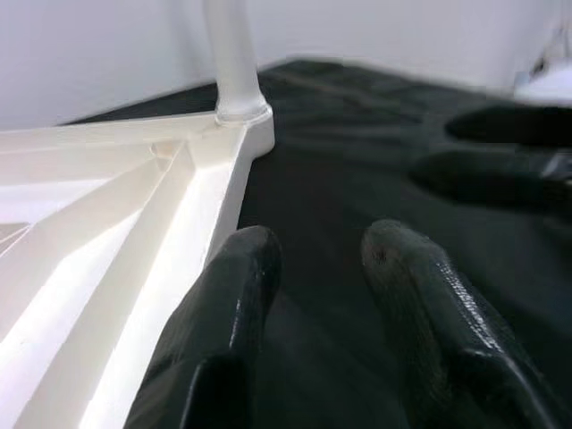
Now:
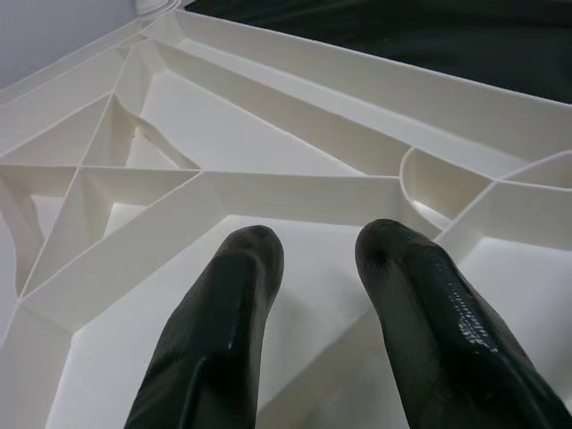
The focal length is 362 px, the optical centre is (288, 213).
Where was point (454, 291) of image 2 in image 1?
on the gripper
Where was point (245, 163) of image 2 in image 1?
hidden
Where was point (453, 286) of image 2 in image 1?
on the gripper
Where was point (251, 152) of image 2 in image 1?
hidden
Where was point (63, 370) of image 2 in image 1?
out of view
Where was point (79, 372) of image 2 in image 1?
out of view
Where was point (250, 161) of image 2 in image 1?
hidden
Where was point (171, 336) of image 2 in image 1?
on the gripper
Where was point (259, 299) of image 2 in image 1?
on the gripper
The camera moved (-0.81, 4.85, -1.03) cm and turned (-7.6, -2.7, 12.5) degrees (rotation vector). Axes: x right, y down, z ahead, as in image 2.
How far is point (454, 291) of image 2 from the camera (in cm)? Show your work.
In image 1: it moves with the camera, so can't triangulate
Estimated depth ≈ 6.2 cm
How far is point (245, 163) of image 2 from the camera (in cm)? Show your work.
In image 1: hidden, so can't triangulate
Estimated depth ≈ 20.6 cm
